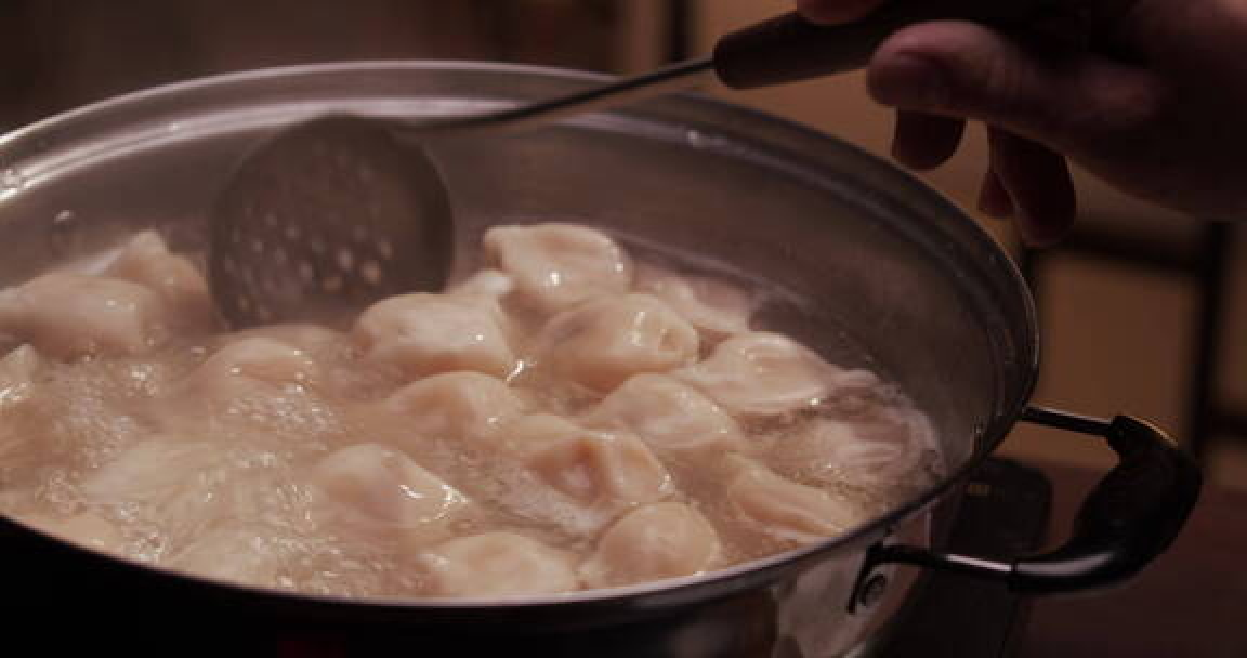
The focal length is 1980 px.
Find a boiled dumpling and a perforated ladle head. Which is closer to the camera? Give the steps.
Boiled dumpling: at (587, 462), depth ≈ 55.1 cm
Perforated ladle head: at (327, 224), depth ≈ 63.2 cm
Compare the depths: 55.1 < 63.2
Closer to the camera: boiled dumpling
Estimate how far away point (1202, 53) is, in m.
0.488
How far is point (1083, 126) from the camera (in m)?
0.482
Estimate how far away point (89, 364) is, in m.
0.601
